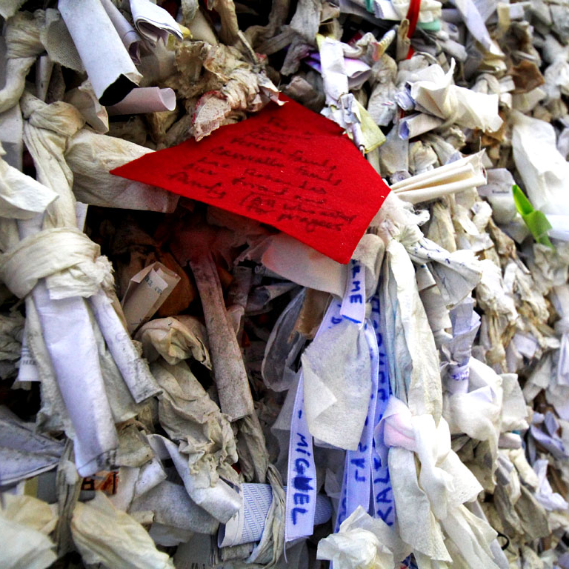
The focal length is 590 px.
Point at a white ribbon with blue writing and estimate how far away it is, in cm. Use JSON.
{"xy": [370, 448], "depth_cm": 25.1}
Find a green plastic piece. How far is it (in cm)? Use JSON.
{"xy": [532, 217], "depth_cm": 37.3}
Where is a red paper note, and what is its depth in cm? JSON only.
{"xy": [276, 175], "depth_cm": 25.6}
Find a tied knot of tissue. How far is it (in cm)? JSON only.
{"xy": [56, 264], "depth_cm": 20.7}
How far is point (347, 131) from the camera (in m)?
0.291
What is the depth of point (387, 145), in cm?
31.2
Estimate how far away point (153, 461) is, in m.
0.226
